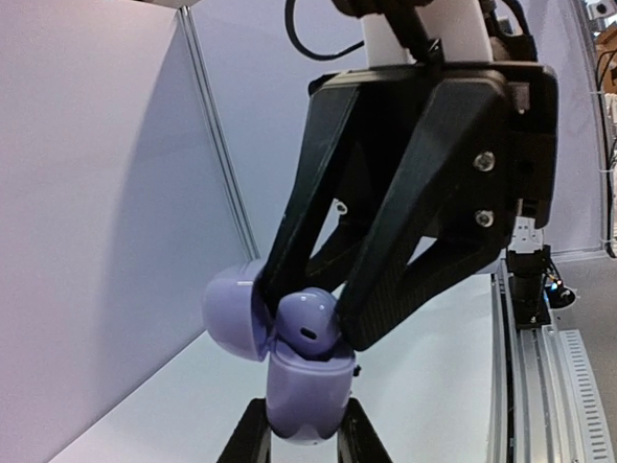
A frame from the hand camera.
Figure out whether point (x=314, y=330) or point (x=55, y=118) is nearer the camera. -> point (x=314, y=330)
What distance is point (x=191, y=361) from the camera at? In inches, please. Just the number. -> 29.7
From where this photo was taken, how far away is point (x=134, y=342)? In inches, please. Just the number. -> 28.1
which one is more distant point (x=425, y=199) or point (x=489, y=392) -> point (x=489, y=392)
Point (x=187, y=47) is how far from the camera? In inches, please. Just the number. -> 37.9
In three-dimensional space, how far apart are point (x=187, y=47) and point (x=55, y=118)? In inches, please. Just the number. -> 20.7
